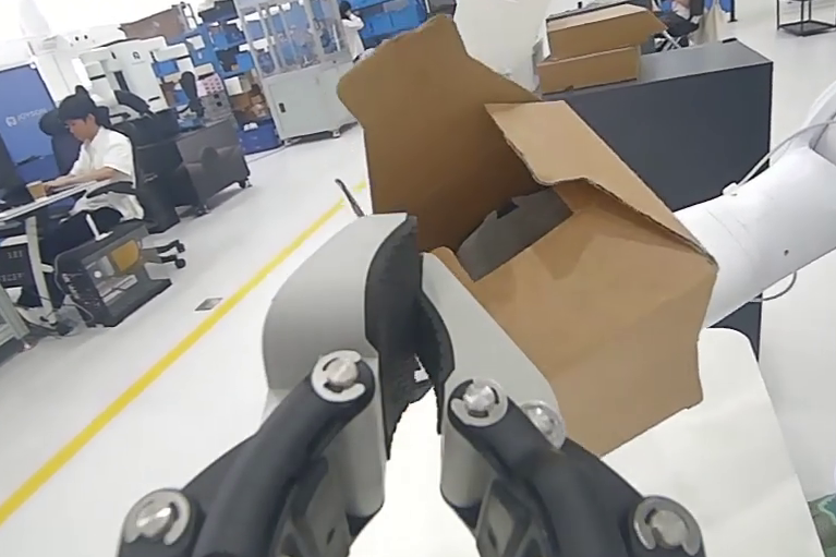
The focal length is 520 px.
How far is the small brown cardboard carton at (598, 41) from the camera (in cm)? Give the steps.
True size ~ 16.3 cm
Edges: (593, 10), (605, 83)
Size in pixels = sqrt((605 - 593)**2 + (83 - 10)**2) = 74 px
Distance = focal length * true size / size in pixels = 520 * 16.3 / 74 = 114.5 cm
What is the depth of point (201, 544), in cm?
6.8
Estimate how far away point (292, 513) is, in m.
0.078
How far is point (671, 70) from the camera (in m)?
1.098
